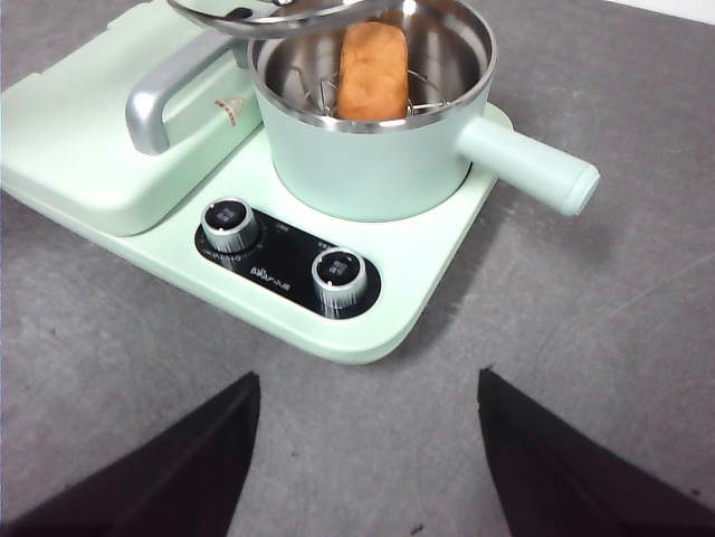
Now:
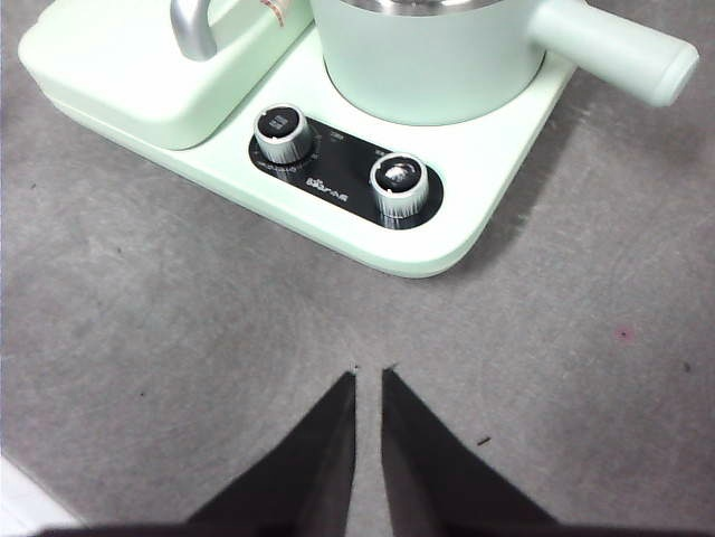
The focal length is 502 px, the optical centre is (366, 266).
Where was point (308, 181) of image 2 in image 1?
[253, 270]
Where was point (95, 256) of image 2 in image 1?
[27, 338]
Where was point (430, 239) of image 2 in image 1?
[368, 328]
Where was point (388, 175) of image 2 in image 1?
[328, 268]
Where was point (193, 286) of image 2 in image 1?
[129, 371]
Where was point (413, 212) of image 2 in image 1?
[352, 302]
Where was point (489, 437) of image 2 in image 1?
[422, 526]
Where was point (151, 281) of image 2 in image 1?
[84, 365]
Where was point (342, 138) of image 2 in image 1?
[287, 230]
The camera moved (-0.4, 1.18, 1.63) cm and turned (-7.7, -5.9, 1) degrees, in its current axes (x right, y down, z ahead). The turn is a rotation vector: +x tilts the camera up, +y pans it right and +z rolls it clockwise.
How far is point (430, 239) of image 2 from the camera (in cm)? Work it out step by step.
Same point in image 1: (368, 328)
Lens distortion: small
With the camera's turn undone = (368, 328) rotated by (7.7, 5.9, -1) degrees = (420, 260)
Disparity in y = 260 - 239 = 21 px
Pixels from centre = 260 - 266 = -6 px
Depth = (focal length · move down - pixels from centre · move ahead) / disparity = (502 · 1.18 - (-6) · 1.63) / 21 = (592.36 - (-9.78)) / 21 = 602.14 / 21 = 28.7 cm
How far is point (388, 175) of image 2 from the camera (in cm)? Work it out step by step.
Same point in image 1: (328, 268)
Lens distortion: small
With the camera's turn undone = (328, 268) rotated by (7.7, 5.9, -1) degrees = (379, 200)
Disparity in y = 200 - 175 = 25 px
Pixels from centre = 200 - 266 = -66 px
Depth = (focal length · move down - pixels from centre · move ahead) / disparity = (502 · 1.18 - (-66) · 1.63) / 25 = (592.36 - (-107.58)) / 25 = 699.94 / 25 = 28.0 cm
